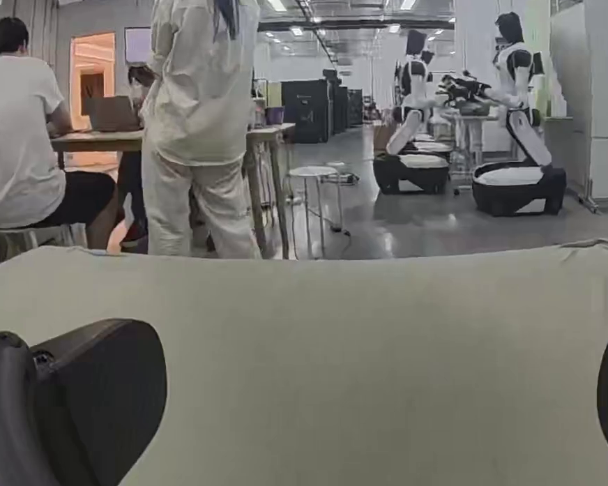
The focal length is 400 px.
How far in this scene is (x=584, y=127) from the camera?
2468 mm

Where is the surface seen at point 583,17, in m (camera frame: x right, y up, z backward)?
(2.102, 1.625, -2.120)

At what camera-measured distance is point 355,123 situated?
7.185 meters

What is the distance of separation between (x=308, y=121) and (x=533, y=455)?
7.251 m

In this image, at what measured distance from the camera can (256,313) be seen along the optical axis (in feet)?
2.402

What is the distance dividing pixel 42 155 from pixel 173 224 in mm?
578

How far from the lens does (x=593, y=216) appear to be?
234.1 cm

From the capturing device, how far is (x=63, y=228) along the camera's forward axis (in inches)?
59.84

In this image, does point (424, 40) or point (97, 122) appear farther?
point (424, 40)

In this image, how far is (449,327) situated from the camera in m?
0.629

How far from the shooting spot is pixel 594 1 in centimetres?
197.0

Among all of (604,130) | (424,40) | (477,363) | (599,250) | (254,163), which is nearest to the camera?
(477,363)

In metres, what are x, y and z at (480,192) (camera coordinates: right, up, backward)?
(1.286, 0.339, -2.694)

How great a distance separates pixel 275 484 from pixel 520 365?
14.10 inches

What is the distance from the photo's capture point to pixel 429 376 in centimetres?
52.0

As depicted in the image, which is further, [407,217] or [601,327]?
[407,217]

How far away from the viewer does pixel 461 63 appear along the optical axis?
15.977 ft

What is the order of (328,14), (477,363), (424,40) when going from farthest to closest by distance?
(328,14) > (424,40) > (477,363)

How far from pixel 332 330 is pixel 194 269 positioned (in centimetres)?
41.4

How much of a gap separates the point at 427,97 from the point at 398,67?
16.58 inches

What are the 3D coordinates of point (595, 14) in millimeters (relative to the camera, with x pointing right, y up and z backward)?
(2130, 1593, -2008)

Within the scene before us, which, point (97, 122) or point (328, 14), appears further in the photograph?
point (328, 14)

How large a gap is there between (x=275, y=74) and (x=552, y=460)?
7.719 meters
